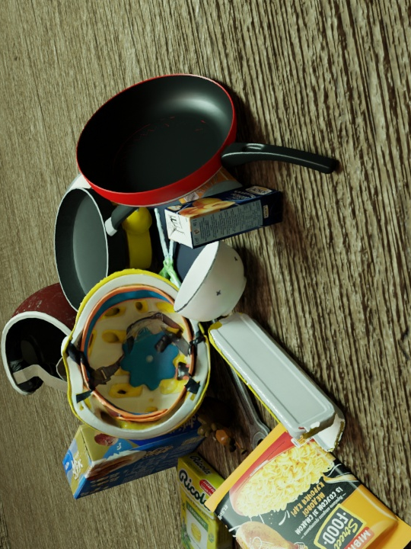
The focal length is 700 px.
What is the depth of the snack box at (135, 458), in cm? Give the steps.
Edges: (63, 467), (201, 421)
Real span ≈ 23.4 cm
Span in pixels = √((201 − 63)² + (467 − 421)²) = 145 px
Depth = focal length × real span ÷ span in pixels = 700 × 23.4 ÷ 145 = 113.0 cm
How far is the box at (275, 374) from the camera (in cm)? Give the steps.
Edges: (220, 319), (336, 446)
Real span ≈ 21.2 cm
Span in pixels = √((336 − 220)² + (446 − 319)²) = 172 px
Depth = focal length × real span ÷ span in pixels = 700 × 21.2 ÷ 172 = 86.3 cm
